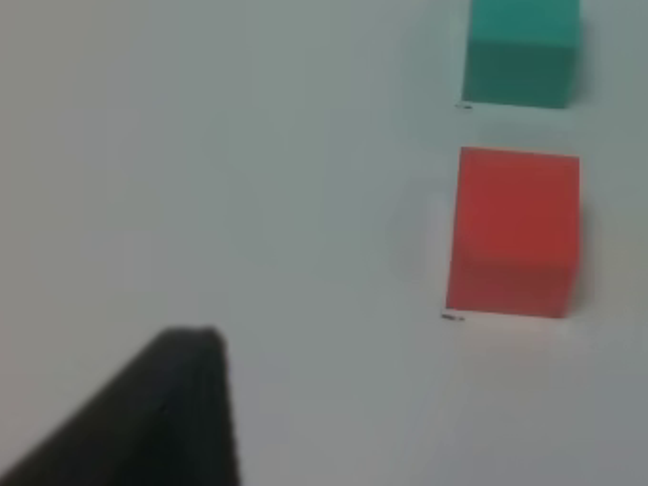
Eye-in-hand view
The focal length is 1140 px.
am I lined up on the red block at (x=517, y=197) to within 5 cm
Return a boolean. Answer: false
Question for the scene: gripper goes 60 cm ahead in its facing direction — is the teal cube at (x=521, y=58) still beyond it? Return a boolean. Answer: false
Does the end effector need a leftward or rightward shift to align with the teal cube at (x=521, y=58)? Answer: right
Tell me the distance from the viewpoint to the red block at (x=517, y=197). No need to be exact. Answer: about 37 cm
